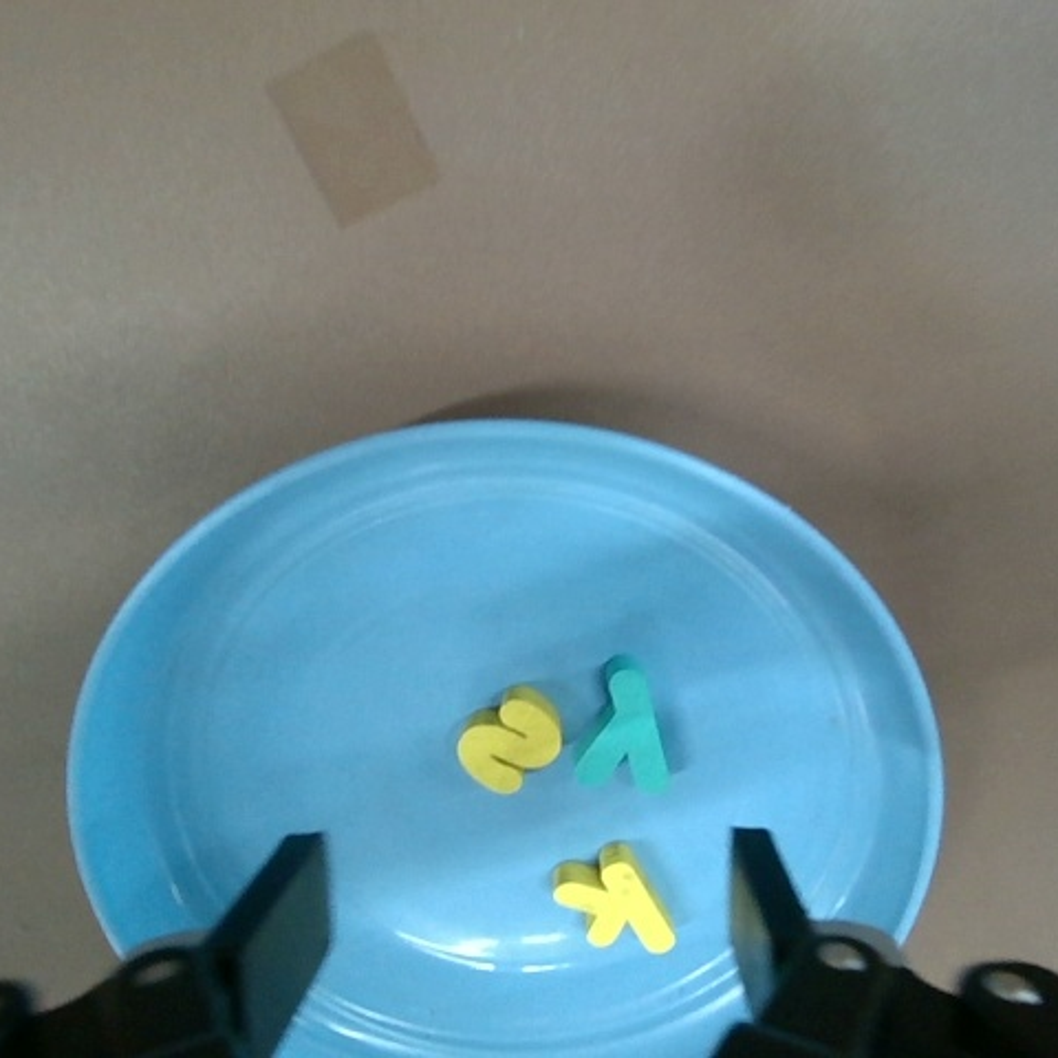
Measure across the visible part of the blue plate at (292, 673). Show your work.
True size ≈ 18.8 cm
Opposite edges: (73, 739), (935, 739)
Apparent size = 935 - 73 = 862 px
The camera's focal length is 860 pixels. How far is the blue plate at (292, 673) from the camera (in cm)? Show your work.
Depth = focal length × true size / apparent size = 860 × 18.8 / 862 = 18.8 cm
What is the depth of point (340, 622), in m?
0.195
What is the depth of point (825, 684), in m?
0.200
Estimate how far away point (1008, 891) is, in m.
0.232
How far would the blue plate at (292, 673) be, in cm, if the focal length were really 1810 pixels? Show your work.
Depth = focal length × true size / apparent size = 1810 × 18.8 / 862 = 39.5 cm
